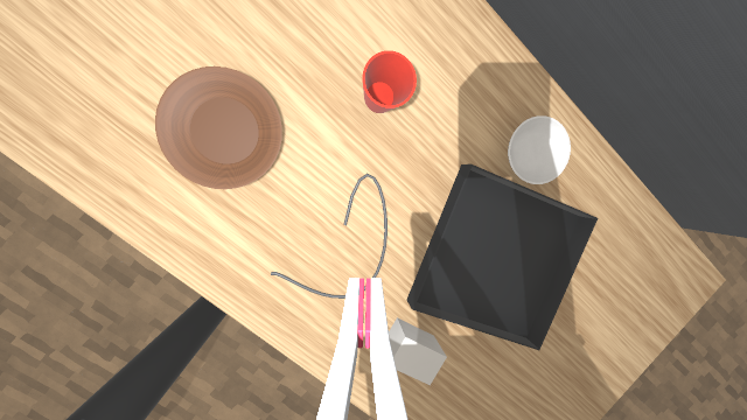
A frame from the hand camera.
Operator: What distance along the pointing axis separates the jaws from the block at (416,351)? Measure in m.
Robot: 0.143 m
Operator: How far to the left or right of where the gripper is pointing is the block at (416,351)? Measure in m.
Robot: 0.065 m right
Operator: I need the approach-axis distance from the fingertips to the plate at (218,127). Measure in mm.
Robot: 312 mm
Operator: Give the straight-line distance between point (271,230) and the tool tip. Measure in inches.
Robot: 13.5 in
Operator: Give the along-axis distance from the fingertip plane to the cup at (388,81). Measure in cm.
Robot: 36.0 cm
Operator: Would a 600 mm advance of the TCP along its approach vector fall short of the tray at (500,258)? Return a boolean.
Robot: False
